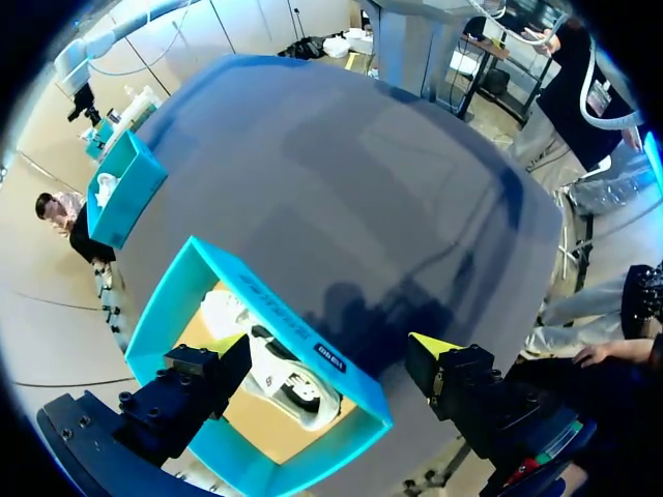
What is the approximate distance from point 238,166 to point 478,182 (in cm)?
56.6

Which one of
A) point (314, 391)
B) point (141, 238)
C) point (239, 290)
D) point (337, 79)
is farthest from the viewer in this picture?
point (337, 79)

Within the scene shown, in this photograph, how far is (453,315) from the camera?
0.342m

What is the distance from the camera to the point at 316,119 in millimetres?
483

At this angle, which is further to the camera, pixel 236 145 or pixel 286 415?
pixel 236 145

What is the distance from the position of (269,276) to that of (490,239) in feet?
1.479

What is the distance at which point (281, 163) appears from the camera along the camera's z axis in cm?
45.7

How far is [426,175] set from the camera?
41.2 centimetres

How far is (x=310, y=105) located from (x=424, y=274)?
51.8 cm

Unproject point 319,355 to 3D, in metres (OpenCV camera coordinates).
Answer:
(-0.013, 0.132, 0.261)

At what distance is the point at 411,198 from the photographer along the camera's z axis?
0.403 meters

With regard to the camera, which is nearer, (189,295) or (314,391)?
(314,391)

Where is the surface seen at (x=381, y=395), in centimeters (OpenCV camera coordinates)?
(7.9, 21.4, 27.5)

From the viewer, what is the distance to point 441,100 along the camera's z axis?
1442 mm

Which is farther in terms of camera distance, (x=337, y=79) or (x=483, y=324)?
(x=337, y=79)

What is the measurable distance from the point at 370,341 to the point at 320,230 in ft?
0.718

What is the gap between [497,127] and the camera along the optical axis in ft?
4.324

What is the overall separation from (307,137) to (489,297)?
532 mm

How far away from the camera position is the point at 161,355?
1.095 ft

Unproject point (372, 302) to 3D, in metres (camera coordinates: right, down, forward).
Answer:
(0.073, 0.085, 0.365)

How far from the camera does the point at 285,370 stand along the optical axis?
25.8 cm

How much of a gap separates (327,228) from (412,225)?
16.1 cm

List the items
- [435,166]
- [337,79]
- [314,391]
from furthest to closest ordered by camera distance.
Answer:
[337,79]
[435,166]
[314,391]
